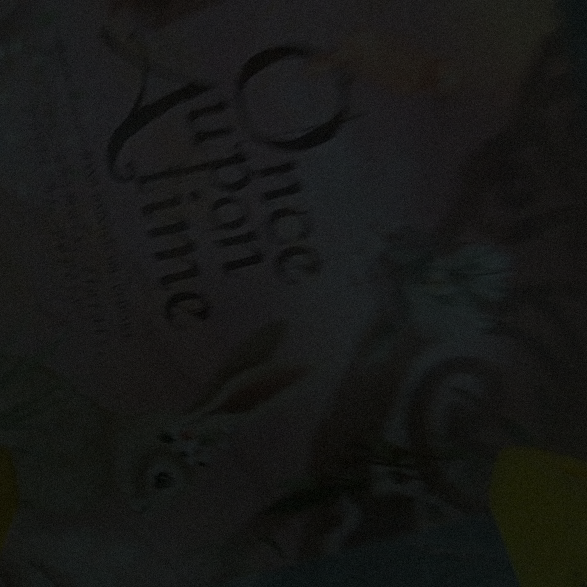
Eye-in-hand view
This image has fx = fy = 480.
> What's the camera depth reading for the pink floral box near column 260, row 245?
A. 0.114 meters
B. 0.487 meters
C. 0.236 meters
A
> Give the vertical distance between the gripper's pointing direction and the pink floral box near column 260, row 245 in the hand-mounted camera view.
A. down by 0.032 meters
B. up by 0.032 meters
B
